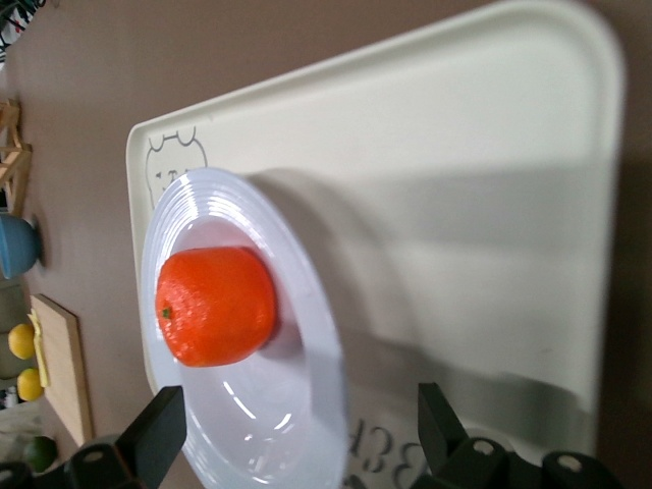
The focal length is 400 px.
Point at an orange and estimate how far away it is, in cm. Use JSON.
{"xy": [216, 297], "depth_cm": 21.4}
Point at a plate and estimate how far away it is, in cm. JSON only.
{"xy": [266, 415], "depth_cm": 26.8}
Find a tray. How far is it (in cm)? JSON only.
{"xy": [435, 162], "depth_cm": 16.3}
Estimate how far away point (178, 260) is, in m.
0.226
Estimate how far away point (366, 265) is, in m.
0.196
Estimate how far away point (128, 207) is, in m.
0.426
